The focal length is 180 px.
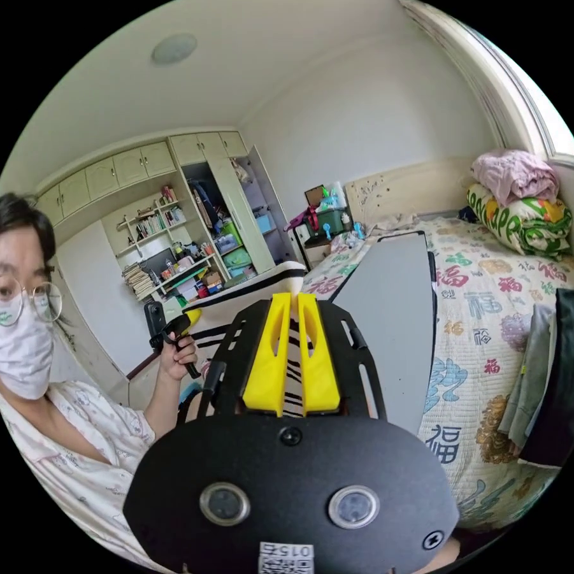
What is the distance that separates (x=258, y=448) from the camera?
0.127 ft

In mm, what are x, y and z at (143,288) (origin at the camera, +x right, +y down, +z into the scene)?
(-2302, -20, 2362)

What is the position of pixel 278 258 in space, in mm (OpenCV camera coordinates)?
(-201, -675, 4301)

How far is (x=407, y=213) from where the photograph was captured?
6.650ft

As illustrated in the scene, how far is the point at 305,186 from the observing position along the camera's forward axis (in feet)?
10.05

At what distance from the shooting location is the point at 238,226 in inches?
130.01

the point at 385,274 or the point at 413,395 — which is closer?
the point at 413,395

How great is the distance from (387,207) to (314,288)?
1976 millimetres

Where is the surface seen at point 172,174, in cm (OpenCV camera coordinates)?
(-209.1, -208.8, 258.2)

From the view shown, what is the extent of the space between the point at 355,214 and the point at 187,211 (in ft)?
9.87

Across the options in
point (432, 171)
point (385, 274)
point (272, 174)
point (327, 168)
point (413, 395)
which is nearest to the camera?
point (413, 395)

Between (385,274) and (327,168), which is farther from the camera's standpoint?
(327,168)

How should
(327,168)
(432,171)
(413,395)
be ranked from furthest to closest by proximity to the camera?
(327,168) → (432,171) → (413,395)

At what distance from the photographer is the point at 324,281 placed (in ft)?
4.84

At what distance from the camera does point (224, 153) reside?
9.854ft

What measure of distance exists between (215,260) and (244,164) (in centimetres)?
227.1

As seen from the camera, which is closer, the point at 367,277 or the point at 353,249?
the point at 367,277

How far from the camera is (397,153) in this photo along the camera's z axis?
6.176 ft

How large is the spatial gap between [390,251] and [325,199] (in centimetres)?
167.8

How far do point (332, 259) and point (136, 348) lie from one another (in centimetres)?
391.0

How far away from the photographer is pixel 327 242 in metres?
2.66

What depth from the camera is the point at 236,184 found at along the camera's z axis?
323.7 centimetres

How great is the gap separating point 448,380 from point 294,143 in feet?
12.29
